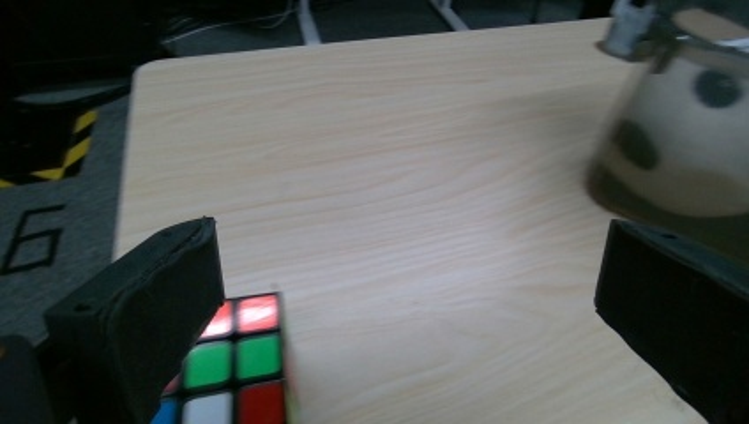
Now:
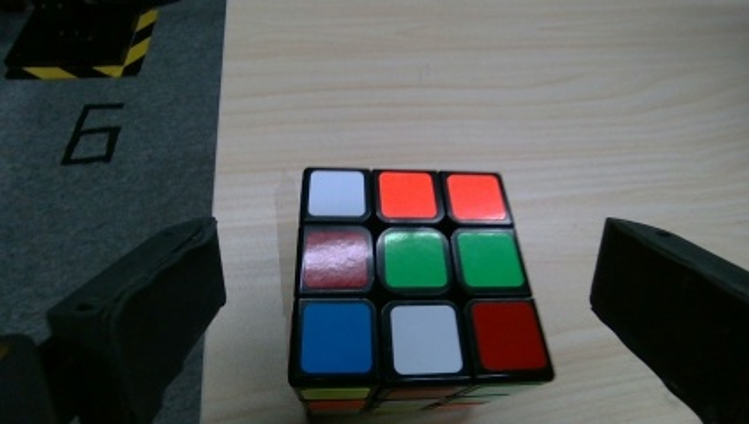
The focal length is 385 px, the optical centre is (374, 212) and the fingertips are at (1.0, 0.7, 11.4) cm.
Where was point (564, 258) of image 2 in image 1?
[380, 328]
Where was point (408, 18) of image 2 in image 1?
[276, 142]
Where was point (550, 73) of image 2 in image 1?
[385, 173]
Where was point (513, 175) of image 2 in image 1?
[345, 267]
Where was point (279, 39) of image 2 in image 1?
[170, 176]
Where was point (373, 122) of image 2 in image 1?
[239, 239]
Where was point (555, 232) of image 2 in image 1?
[374, 308]
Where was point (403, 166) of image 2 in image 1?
[261, 272]
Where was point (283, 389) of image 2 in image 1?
out of view
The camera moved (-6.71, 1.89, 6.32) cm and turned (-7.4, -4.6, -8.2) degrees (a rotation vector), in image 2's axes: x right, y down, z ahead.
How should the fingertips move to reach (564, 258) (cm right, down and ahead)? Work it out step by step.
Same point in image 1: (380, 328)
Lens distortion: small
With the camera's turn undone = (380, 328) rotated by (7.4, 4.6, 8.2) degrees = (398, 278)
Parallax in x = 398 − 564 = -166 px
Pixels from centre = 398 − 374 = 24 px
Depth = (focal length × move right − pixels from centre × move ahead) ÷ parallax = (385 × (-6.71) − 24 × 6.32) ÷ (-166) = (-2583.35 − 151.68) ÷ (-166) = -2735.03 ÷ (-166) = 16.5 cm
Right of the camera = (x − centre x) × depth ÷ focal length = (564 − 374) × 16.5 ÷ 385 = 8.1 cm
Down from the camera = (y − centre y) × depth ÷ focal length = (258 − 212) × 16.5 ÷ 385 = 2.0 cm
From the fingertips = (right, down, depth) − fingertips = (8.1, 2.0, 16.5) − (1.0, 0.7, 11.4) = (7.1, 1.3, 5.1) cm
Would closing now pinch that exact spot? no
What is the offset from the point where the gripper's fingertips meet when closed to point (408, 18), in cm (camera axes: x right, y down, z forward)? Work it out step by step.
Same point in image 1: (276, 142)
Lens distortion: small
With the camera's turn undone = (276, 142) rotated by (7.4, 4.6, 8.2) degrees = (320, 79)
Parallax in x = 320 − 408 = -88 px
Pixels from centre = 320 − 374 = -54 px
Depth = (focal length × move right − pixels from centre × move ahead) ÷ parallax = (385 × (-6.71) − (-54) × 6.32) ÷ (-88) = (-2583.35 − (-341.28)) ÷ (-88) = -2242.07 ÷ (-88) = 25.5 cm
Right of the camera = (x − centre x) × depth ÷ focal length = (408 − 374) × 25.5 ÷ 385 = 2.3 cm
Down from the camera = (y − centre y) × depth ÷ focal length = (18 − 212) × 25.5 ÷ 385 = -12.8 cm
From the fingertips = (right, down, depth) − fingertips = (2.3, -12.8, 25.5) − (1.0, 0.7, 11.4) = (1.3, -13.5, 14.1) cm
Would closing now pinch that exact spot? no
